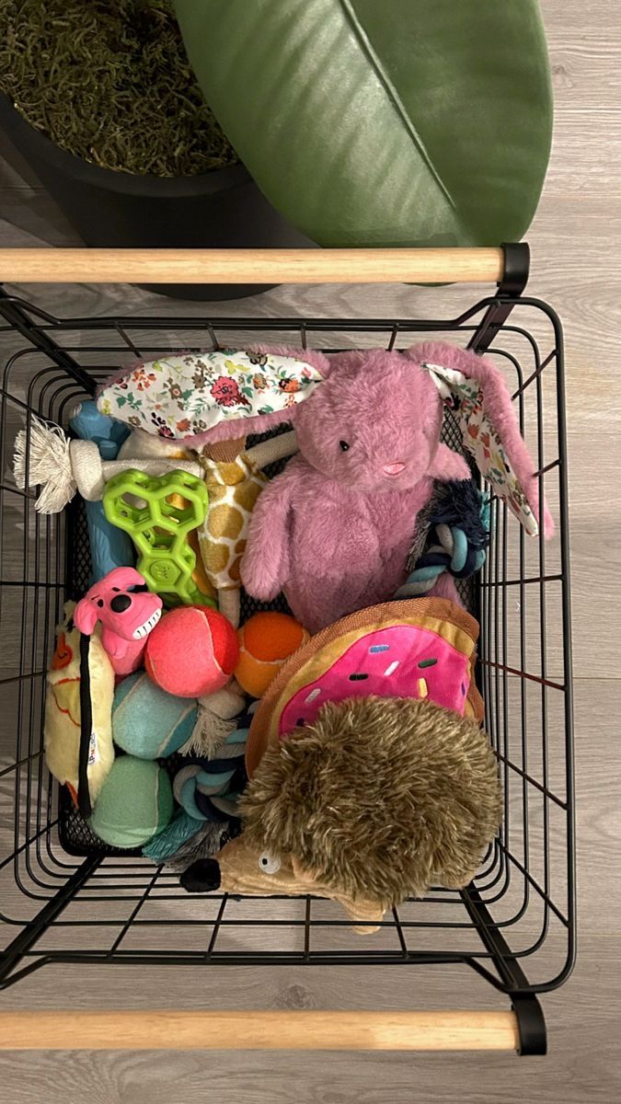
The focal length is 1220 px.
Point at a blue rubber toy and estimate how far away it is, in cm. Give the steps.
Position in the image: (97, 520)
Opposite edges: (95, 403), (106, 573)
Span in pixels = sqrt((106 - 95)^2 + (573 - 403)^2) = 170 px
Physical span: about 12.8 cm
Depth = focal length * physical span / span in pixels = 1220 * 12.8 / 170 = 91.9 cm
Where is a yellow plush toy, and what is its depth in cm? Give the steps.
Position in the image: (70, 710)
Opposite edges: (72, 602), (76, 802)
Span in pixels = sqrt((76 - 72)^2 + (802 - 602)^2) = 200 px
Physical span: about 14.5 cm
Depth = focal length * physical span / span in pixels = 1220 * 14.5 / 200 = 88.5 cm
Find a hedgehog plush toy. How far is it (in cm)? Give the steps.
Position in the image: (364, 810)
Opposite edges: (181, 879), (495, 761)
Span in pixels = sqrt((495 - 181)^2 + (879 - 761)^2) = 335 px
Physical span: about 20.7 cm
Depth = focal length * physical span / span in pixels = 1220 * 20.7 / 335 = 75.4 cm
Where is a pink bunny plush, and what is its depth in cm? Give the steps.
Position in the image: (341, 457)
Opposite edges: (99, 408), (537, 484)
Span in pixels = sqrt((537 - 99)^2 + (484 - 408)^2) = 445 px
Physical span: about 30.6 cm
Depth = focal length * physical span / span in pixels = 1220 * 30.6 / 445 = 83.9 cm
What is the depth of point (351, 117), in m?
0.718
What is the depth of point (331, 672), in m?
0.847
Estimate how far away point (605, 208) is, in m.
1.063
